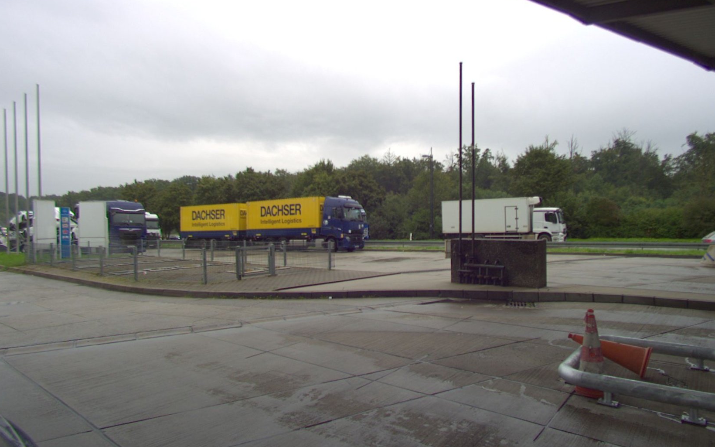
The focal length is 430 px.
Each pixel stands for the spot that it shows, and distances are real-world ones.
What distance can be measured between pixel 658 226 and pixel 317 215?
29921mm

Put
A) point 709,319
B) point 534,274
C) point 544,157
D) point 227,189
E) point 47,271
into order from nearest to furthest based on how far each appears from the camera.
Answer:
1. point 709,319
2. point 534,274
3. point 47,271
4. point 544,157
5. point 227,189

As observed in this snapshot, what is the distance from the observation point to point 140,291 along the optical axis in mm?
11039

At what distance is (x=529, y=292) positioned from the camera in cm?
901

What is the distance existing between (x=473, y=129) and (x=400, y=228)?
42.7 meters

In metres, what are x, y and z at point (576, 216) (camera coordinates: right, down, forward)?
(20.23, -0.68, 39.88)

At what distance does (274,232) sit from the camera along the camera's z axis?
34.3m

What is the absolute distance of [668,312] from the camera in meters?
7.30

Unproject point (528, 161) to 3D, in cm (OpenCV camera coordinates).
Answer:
(1736, -614, 4389)

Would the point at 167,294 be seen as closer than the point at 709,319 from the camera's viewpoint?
No

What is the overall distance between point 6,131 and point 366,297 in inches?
1303

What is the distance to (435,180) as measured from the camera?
158 ft

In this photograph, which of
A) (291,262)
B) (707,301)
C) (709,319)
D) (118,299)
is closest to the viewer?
(709,319)

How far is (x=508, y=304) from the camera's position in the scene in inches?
353

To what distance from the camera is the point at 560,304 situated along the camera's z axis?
8.51 m

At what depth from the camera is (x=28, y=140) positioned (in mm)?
27297

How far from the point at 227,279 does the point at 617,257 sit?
19639mm

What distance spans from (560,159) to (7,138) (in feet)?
154

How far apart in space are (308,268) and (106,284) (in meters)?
6.15

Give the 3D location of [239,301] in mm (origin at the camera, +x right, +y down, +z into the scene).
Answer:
(-2624, 1677, 9719)

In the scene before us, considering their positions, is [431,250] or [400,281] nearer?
[400,281]

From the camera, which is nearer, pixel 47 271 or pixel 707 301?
pixel 707 301

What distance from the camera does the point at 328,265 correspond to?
47.7 feet
